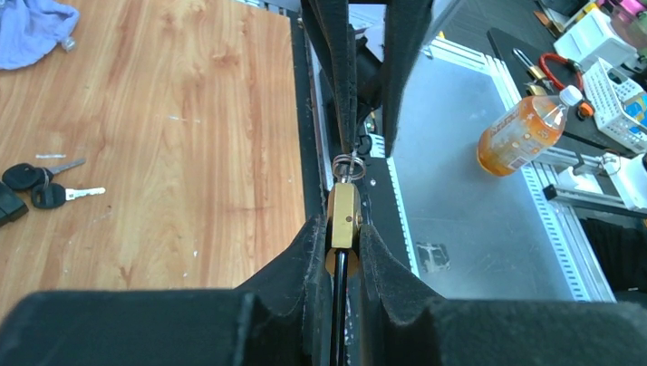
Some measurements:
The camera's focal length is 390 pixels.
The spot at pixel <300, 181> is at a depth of 55.8 centimeters.
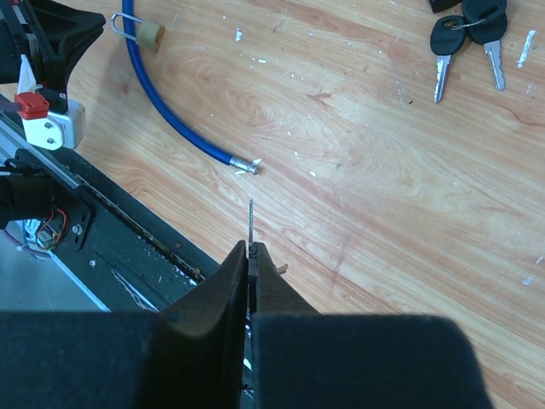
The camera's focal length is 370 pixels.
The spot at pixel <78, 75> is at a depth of 49.9 centimeters.
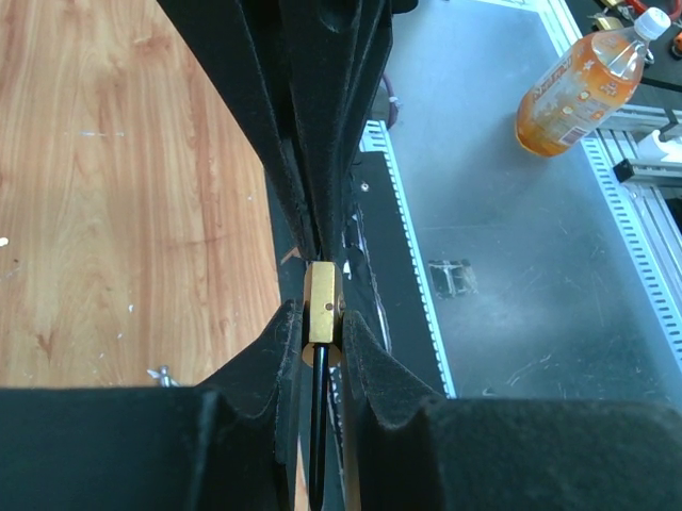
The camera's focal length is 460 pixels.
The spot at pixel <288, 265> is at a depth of 47.6 centimeters.
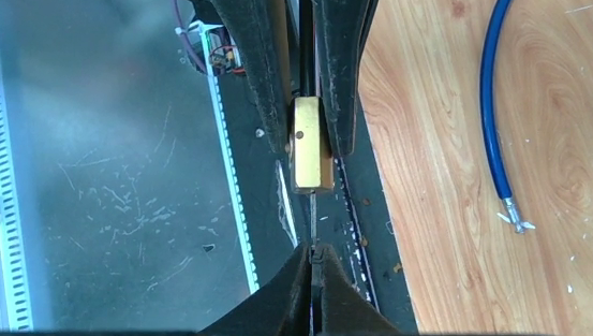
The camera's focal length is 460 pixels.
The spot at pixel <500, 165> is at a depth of 39.7 centimeters.
